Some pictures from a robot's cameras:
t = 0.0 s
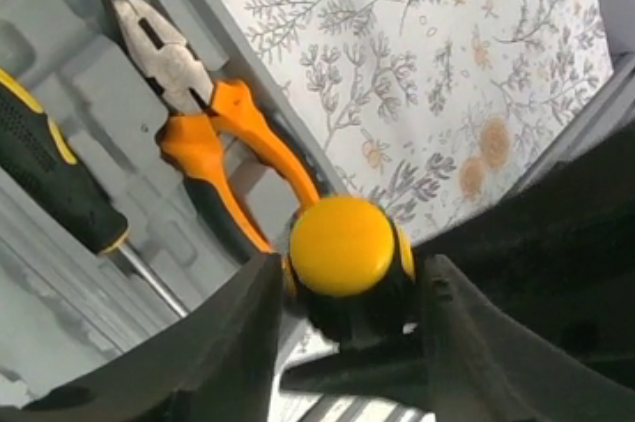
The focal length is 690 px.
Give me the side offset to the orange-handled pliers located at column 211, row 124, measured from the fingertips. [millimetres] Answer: left: 64
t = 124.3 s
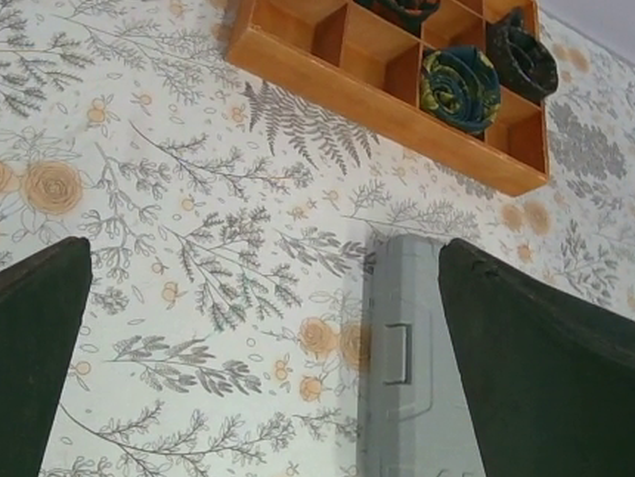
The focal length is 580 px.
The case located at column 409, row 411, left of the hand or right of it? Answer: right
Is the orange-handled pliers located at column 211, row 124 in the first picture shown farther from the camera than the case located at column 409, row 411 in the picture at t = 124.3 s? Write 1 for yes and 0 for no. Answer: 0
